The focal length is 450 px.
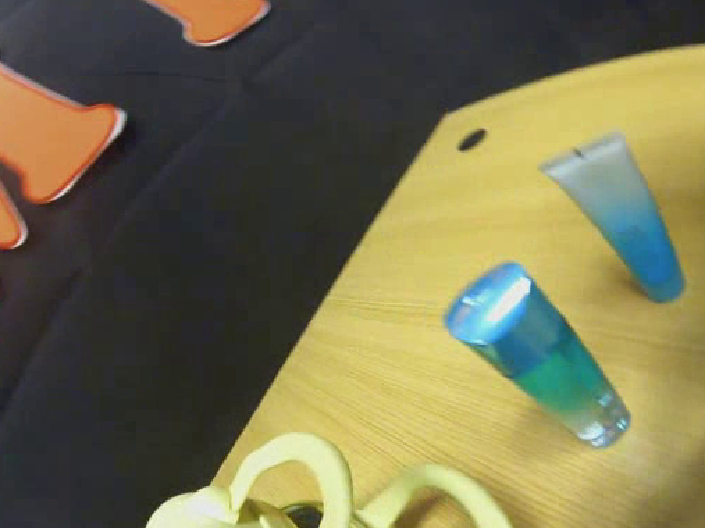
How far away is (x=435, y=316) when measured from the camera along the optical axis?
476 mm

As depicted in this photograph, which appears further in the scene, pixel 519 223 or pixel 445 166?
pixel 445 166

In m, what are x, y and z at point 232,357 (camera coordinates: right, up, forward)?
(-0.184, -0.160, 0.649)

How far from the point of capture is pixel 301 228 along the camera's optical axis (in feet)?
2.37

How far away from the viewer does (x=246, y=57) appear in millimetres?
669

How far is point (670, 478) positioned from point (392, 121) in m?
0.80

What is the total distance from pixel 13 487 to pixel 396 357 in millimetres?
595

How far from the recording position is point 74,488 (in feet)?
1.60

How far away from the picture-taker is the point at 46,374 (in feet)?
1.61

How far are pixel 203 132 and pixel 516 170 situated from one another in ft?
1.46

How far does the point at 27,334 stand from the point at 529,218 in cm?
64.6

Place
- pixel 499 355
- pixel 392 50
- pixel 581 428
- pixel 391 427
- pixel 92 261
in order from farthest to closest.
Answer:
pixel 392 50 → pixel 92 261 → pixel 391 427 → pixel 581 428 → pixel 499 355

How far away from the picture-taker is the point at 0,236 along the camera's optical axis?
1.513 feet

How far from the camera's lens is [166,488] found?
1.883 feet

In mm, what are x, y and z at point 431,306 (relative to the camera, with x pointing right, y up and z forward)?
(89, -52, 493)

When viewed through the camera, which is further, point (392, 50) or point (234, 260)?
point (392, 50)

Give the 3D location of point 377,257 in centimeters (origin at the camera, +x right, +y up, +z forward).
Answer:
(3.9, 1.2, 68.9)

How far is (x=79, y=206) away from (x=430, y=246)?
479 mm

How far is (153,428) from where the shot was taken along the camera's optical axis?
22.50 inches

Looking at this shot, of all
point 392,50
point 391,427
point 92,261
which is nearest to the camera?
point 391,427

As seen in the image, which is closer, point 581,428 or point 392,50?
point 581,428

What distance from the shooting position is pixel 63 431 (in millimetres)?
493

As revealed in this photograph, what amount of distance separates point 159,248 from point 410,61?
67.8 cm
